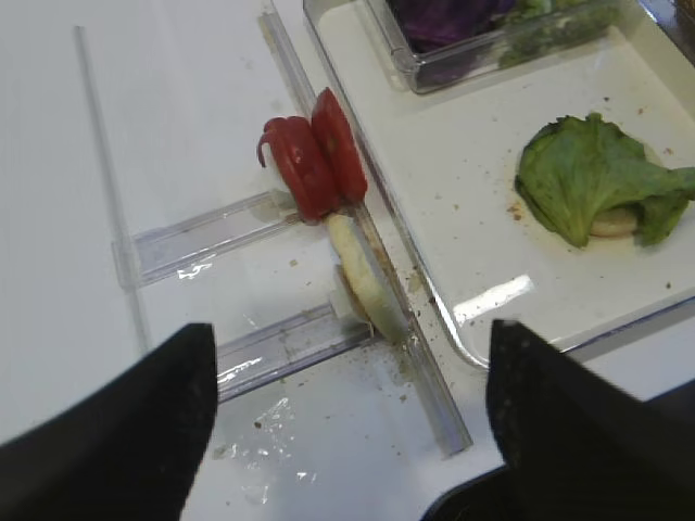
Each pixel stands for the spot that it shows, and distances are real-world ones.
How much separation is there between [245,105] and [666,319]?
0.350 meters

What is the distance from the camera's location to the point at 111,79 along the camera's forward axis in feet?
1.551

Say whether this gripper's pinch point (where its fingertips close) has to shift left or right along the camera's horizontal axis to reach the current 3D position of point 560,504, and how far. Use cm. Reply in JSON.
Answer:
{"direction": "right", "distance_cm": 3.2}

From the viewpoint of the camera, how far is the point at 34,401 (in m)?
0.357

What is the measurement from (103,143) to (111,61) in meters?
0.091

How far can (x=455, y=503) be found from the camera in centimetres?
31.4

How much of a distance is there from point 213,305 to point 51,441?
31.0 cm

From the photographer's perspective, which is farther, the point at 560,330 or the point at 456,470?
the point at 560,330

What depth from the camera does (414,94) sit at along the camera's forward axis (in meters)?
0.438

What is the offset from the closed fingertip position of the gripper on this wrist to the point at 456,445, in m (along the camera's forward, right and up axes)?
(0.206, 0.065, -0.100)

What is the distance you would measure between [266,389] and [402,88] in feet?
0.855

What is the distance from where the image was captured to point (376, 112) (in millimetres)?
433

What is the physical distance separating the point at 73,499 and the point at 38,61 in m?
0.532

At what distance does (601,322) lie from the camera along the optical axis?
0.348 m

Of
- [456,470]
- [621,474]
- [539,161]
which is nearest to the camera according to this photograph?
[621,474]

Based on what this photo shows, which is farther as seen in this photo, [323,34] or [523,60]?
[323,34]

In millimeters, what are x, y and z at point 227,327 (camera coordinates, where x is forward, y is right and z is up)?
(368, -84, -63)

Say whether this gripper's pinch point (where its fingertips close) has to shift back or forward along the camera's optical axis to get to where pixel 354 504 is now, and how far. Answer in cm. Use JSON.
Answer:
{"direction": "forward", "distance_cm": 19.7}

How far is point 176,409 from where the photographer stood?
0.310ft

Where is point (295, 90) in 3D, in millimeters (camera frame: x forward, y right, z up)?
(451, -45, 123)

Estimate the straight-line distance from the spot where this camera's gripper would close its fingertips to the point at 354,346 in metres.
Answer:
0.240

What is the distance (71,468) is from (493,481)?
304mm

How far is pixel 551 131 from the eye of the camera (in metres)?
0.388

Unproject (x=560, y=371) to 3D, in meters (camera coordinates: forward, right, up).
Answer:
(0.092, 0.036, -0.023)

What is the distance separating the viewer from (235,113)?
0.447 metres

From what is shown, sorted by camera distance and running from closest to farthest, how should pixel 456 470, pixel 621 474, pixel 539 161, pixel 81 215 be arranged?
1. pixel 621 474
2. pixel 456 470
3. pixel 539 161
4. pixel 81 215
